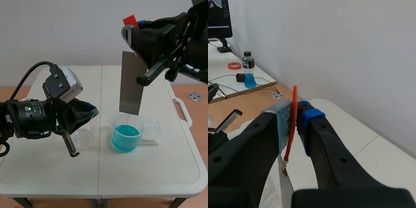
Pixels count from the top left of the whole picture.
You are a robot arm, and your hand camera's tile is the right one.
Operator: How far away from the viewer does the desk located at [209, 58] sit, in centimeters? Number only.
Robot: 132.2
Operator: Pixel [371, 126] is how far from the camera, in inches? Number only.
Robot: 29.1
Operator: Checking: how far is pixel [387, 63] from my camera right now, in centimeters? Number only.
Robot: 59.7
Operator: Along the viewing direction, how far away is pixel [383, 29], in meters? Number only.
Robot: 0.568
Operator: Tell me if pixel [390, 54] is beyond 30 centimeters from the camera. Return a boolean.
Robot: true
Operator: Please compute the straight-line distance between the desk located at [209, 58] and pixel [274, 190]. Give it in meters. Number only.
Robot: 1.310
